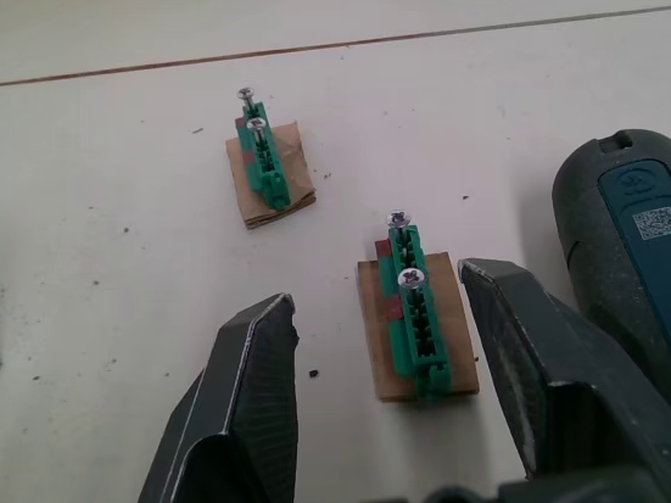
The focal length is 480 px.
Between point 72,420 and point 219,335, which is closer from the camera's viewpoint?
point 219,335

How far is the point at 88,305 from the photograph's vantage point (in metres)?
0.134

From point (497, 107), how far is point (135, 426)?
0.163 metres

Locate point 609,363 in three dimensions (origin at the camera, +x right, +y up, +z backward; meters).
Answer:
(0.038, -0.016, -0.065)

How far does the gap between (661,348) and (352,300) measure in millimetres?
72

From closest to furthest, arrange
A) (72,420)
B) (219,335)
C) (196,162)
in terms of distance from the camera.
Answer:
(219,335) → (72,420) → (196,162)

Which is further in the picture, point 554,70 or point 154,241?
point 554,70

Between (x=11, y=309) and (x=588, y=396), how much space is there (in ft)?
0.473

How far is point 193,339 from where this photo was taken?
0.126m

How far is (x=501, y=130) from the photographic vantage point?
6.89 inches

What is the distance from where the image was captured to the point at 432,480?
0.104 meters

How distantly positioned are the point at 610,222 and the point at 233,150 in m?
0.115

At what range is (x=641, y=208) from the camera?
0.112 metres

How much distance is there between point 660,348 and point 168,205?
0.136m

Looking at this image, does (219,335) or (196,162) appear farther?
(196,162)

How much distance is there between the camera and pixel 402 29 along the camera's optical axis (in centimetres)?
21.7

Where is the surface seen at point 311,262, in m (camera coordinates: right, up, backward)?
(-0.007, -0.003, -0.140)

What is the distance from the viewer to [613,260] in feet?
0.354

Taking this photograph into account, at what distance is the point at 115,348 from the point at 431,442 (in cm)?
8.4

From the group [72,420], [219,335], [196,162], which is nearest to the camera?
[219,335]

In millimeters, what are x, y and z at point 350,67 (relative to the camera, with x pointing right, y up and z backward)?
(6, 76, -198)

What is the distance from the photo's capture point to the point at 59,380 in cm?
12.2

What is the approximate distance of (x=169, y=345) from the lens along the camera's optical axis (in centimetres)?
12.5
